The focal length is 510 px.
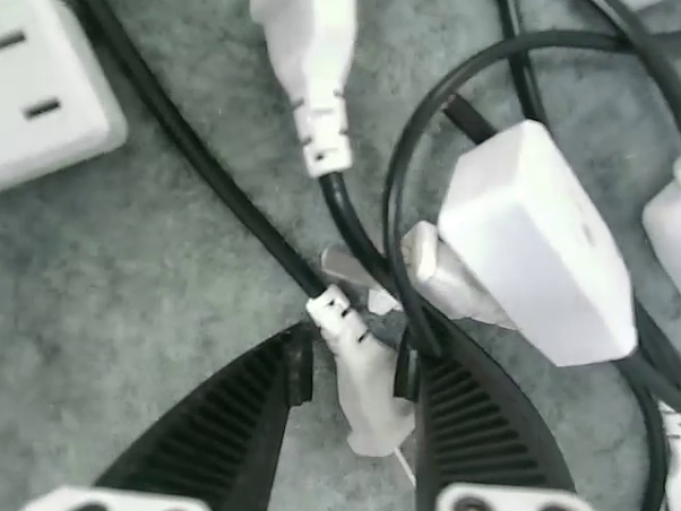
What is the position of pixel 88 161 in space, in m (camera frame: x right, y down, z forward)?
(-0.055, -0.021, 0.114)

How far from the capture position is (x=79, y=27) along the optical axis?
0.108 meters

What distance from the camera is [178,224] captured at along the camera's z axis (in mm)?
120

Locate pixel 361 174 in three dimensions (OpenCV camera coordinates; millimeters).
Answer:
(5, -19, 122)

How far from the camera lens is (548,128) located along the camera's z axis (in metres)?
0.124

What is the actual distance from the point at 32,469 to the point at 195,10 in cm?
11.6

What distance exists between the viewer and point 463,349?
106 millimetres

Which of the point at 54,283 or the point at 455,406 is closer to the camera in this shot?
the point at 455,406

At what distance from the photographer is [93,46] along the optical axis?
110 millimetres

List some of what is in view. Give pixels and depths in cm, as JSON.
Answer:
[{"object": "white plug", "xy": [362, 382], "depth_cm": 12.2}, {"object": "white socket block", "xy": [532, 247], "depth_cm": 9.9}]

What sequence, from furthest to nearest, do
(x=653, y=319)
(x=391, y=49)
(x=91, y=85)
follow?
(x=653, y=319) → (x=391, y=49) → (x=91, y=85)

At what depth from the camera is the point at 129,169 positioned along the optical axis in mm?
116

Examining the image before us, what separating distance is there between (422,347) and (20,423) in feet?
0.322

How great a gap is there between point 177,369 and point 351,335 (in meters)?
0.044

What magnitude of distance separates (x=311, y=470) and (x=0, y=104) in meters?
0.110

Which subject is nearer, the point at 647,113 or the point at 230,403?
the point at 230,403

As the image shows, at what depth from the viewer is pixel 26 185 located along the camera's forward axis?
0.114 meters

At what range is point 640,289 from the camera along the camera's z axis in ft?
0.457
